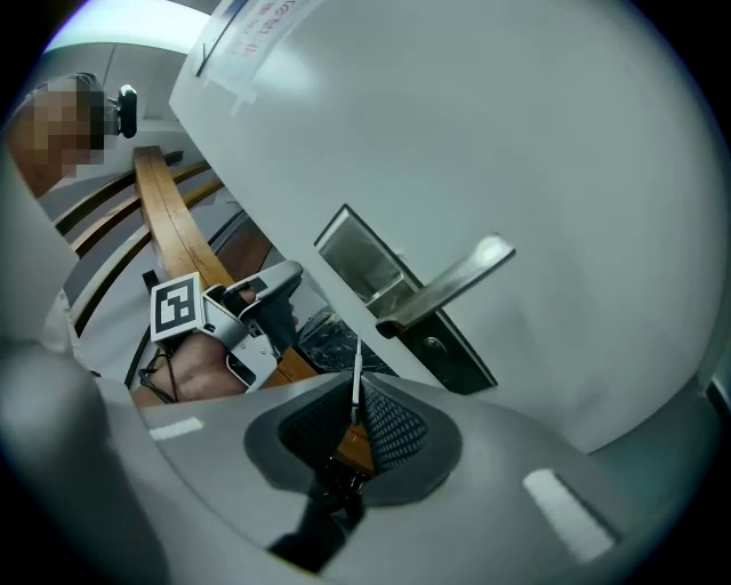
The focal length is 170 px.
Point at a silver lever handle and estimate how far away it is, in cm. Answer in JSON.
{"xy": [451, 285], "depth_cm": 11.9}
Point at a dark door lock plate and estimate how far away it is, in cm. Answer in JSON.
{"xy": [448, 349], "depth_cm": 20.6}
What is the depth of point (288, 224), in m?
0.224
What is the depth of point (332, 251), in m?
0.210
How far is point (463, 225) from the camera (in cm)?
15.1
